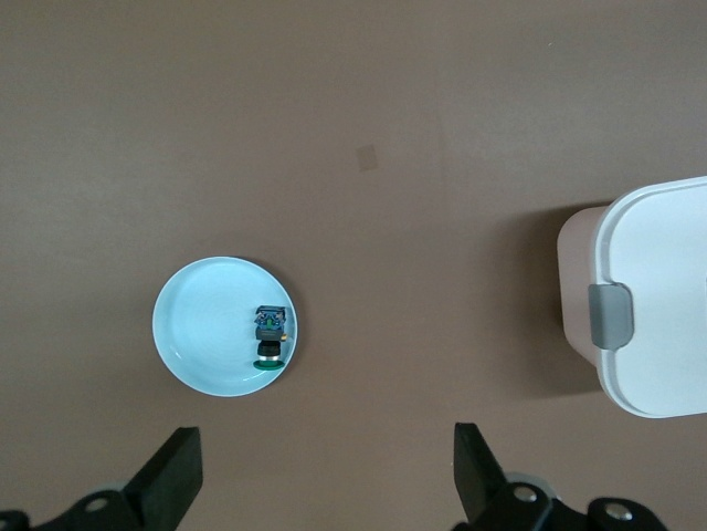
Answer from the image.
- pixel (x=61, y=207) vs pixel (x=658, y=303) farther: pixel (x=61, y=207)
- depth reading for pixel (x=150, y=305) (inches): 22.0
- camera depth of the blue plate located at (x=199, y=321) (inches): 22.0
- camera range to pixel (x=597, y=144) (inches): 21.2
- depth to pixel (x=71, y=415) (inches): 22.7
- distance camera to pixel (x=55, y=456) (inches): 23.0
